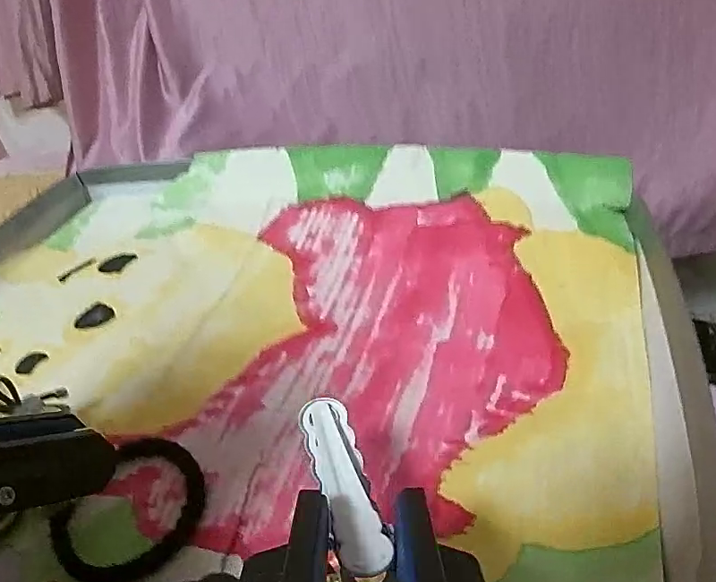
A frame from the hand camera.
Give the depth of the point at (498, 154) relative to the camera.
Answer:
264 mm
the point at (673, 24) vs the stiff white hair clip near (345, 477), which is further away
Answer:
The point at (673, 24)
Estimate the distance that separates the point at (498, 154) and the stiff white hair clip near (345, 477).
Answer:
193 mm
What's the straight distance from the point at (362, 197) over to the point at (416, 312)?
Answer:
81 mm
